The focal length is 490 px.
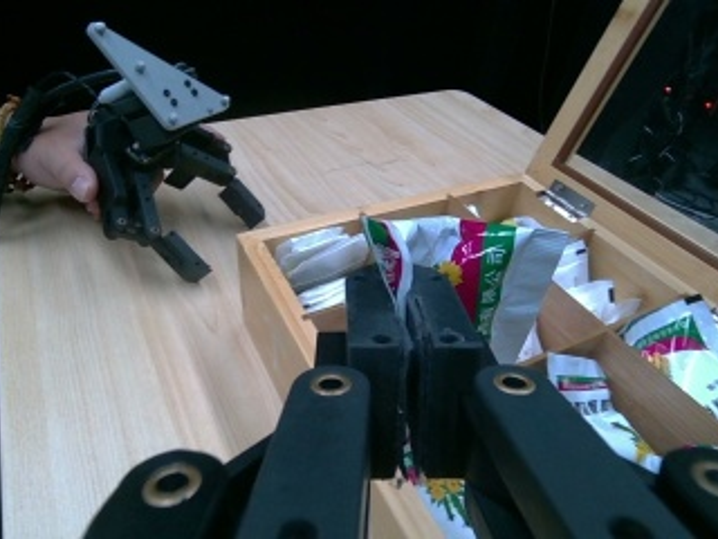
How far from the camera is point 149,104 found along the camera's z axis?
0.305m

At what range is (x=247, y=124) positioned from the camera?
57.0 cm

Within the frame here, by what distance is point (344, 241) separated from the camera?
295mm

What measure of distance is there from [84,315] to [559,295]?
304 millimetres

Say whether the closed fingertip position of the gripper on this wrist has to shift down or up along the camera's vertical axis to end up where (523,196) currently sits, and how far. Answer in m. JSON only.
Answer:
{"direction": "up", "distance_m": 0.062}

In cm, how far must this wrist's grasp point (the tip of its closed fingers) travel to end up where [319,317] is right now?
13.6

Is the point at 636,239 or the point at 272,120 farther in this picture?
the point at 272,120

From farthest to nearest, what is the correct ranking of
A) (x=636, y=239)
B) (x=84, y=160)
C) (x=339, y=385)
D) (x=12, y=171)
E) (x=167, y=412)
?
(x=12, y=171) > (x=84, y=160) > (x=636, y=239) > (x=167, y=412) > (x=339, y=385)

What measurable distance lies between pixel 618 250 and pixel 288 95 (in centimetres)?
117.4

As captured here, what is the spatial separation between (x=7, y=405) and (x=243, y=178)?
28.0cm

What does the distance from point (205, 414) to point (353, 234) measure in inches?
5.49

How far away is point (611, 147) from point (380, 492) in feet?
0.979

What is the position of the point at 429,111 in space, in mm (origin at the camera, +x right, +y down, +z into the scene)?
(94, -210, 648)

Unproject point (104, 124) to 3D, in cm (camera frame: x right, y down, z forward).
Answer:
(-17.1, -9.7, 32.5)

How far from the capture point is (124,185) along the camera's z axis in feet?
1.093

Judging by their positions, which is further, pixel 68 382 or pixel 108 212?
pixel 108 212

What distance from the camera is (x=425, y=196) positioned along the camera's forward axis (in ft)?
1.119

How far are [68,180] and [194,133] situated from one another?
0.096 m

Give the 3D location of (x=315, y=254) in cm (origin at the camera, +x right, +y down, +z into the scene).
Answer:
(-2.6, -0.8, 28.6)

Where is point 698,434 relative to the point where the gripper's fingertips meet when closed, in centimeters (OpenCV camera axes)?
(14.6, 6.8, 10.8)

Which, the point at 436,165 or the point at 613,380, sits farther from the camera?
the point at 436,165

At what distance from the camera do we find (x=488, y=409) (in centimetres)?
6.6

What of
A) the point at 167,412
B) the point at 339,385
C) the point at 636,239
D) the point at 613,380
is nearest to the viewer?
the point at 339,385

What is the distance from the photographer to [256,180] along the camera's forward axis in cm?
47.8

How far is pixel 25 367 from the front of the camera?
0.955 ft

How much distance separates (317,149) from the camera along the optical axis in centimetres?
54.0

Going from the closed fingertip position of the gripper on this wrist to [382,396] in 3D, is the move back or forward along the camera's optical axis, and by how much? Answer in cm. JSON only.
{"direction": "back", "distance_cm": 3.5}
